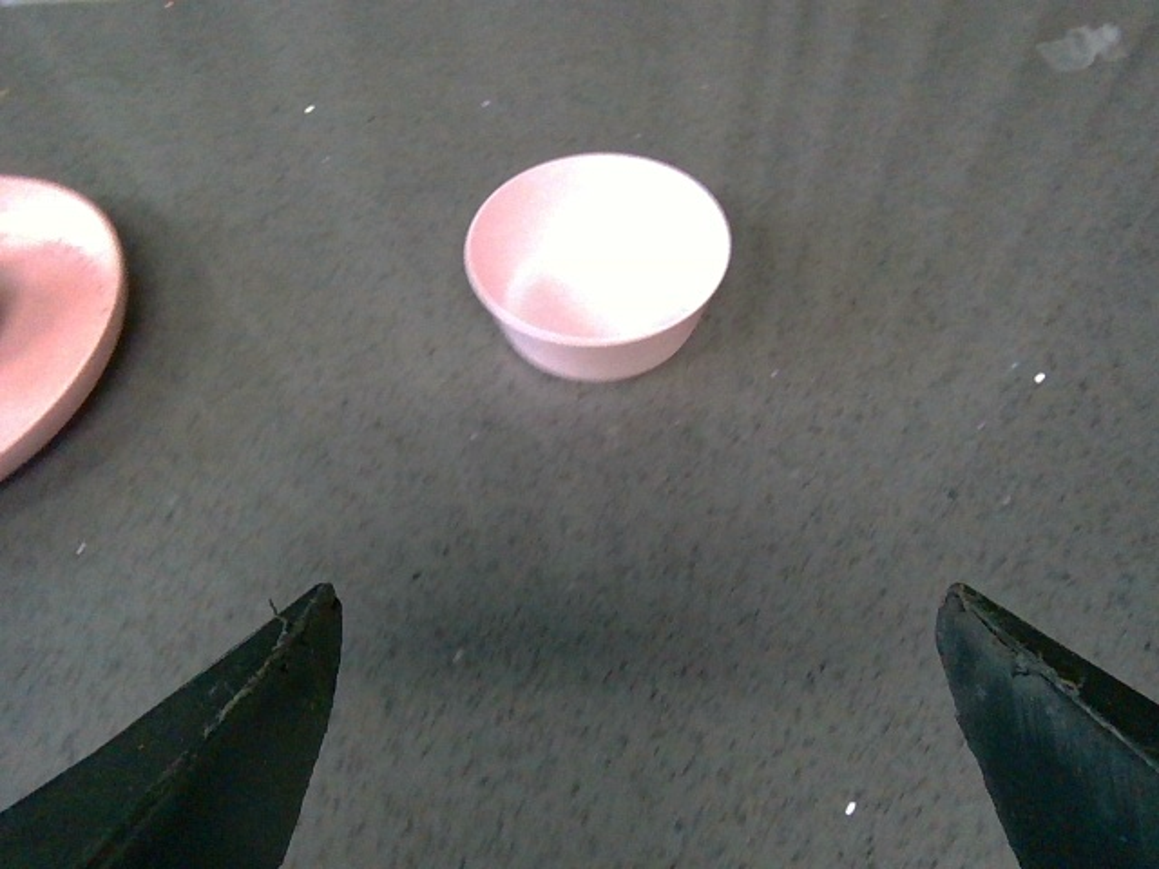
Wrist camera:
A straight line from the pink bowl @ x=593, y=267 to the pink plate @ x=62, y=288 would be 288 millimetres long.
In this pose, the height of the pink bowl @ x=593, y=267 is 48 millimetres.
